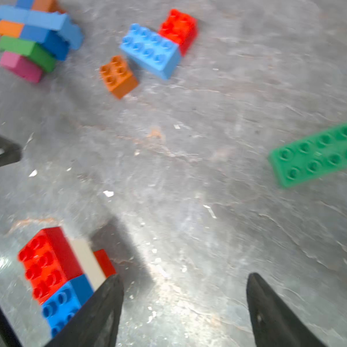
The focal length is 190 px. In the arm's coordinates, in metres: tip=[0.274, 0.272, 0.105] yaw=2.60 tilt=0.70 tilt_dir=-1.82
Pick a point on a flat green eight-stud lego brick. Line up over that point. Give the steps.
Flat green eight-stud lego brick: at (317, 155)
Where the gripper would land: (208, 250)
Offset right in the image ~ 0.093 m
Offset up in the image ~ 0.077 m
Image right, in the arm's axes = (cos(yaw), sin(yaw)) = (cos(2.60), sin(2.60)) = (-0.857, 0.516)
Image up, in the arm's axes = (-sin(yaw), cos(yaw)) = (-0.516, -0.857)
Move = offset right * image right + offset up * image up = 0.093 * (-0.857, 0.516) + 0.077 * (-0.516, -0.857) = (-0.119, -0.018) m
New position = tip + move = (0.274, 0.272) + (-0.119, -0.018) = (0.155, 0.254) m
Distance to move = sqrt((-0.119)**2 + (-0.018)**2) = 0.120 m
Already lined up (within 0.02 m)? 0.120 >= 0.02, so no
